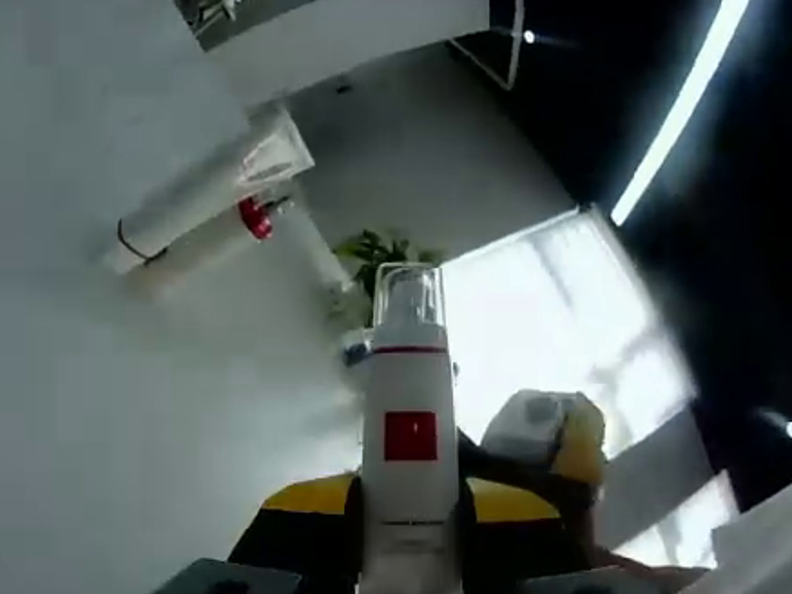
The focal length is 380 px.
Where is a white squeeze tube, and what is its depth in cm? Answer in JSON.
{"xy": [408, 426], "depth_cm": 10.7}
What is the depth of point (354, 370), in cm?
104.2
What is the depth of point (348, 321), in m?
1.086
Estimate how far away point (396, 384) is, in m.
0.115
